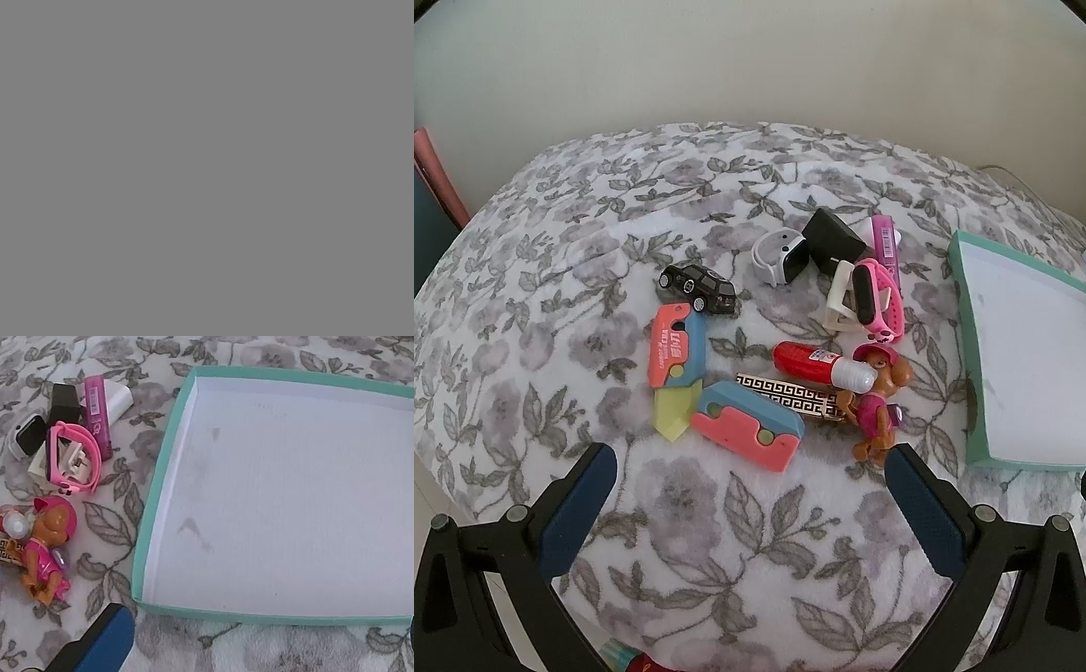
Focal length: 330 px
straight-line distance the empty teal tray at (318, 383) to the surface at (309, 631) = 23.7 cm
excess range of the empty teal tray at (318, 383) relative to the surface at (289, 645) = 10.5 cm
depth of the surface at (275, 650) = 20.3 cm
